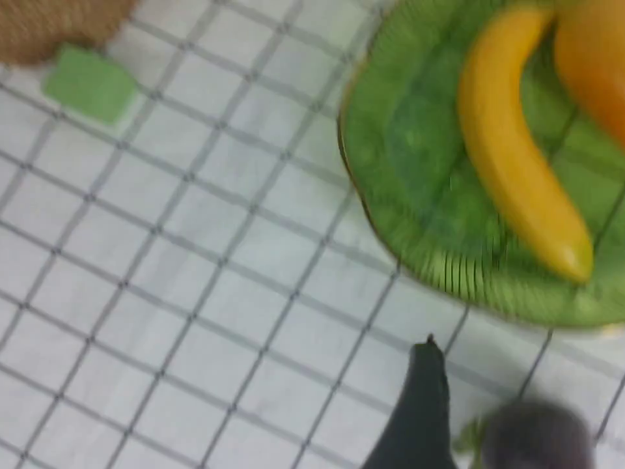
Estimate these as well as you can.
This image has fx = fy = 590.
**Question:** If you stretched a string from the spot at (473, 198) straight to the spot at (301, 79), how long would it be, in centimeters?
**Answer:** roughly 12.6 cm

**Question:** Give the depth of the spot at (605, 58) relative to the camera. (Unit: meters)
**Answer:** Roughly 0.277 m.

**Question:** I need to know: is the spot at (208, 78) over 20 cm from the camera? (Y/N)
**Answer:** Y

